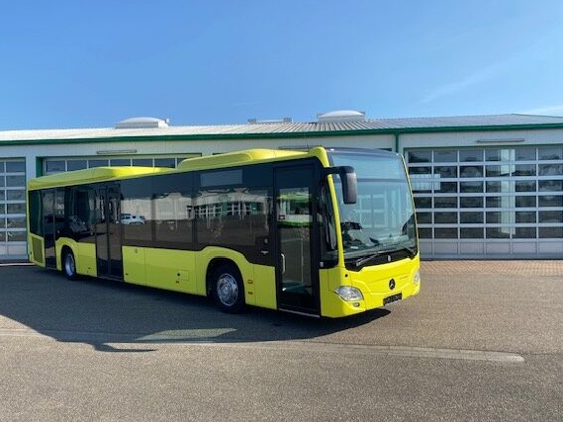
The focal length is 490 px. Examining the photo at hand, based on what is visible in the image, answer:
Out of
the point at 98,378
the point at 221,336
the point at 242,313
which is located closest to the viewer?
the point at 98,378

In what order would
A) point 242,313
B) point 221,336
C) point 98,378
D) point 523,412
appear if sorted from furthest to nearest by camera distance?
point 242,313, point 221,336, point 98,378, point 523,412

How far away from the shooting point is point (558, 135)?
14.6 m

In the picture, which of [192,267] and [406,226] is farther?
[192,267]

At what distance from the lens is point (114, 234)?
1080 cm

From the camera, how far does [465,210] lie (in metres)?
15.3

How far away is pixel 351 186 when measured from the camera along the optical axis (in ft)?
20.1

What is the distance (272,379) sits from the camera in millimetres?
4993

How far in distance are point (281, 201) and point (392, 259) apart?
71.7 inches

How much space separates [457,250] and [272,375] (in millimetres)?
11559

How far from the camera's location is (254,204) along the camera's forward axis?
7.62 m

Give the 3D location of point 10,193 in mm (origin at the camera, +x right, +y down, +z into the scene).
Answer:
(-9513, -624, 17083)

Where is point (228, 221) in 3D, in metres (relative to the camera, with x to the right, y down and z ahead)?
(-0.89, 0.18, 8.11)

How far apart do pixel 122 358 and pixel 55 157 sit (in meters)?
13.0

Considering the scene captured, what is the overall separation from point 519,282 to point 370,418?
8141 millimetres

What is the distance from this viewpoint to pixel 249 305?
27.2 feet

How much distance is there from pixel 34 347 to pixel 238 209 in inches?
137

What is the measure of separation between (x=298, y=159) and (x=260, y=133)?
850 cm

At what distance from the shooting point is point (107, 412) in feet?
13.8

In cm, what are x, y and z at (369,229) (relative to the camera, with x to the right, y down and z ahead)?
(124, 27, 690)

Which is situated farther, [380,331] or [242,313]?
[242,313]

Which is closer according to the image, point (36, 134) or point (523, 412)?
point (523, 412)

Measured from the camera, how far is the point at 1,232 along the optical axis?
17.1 metres
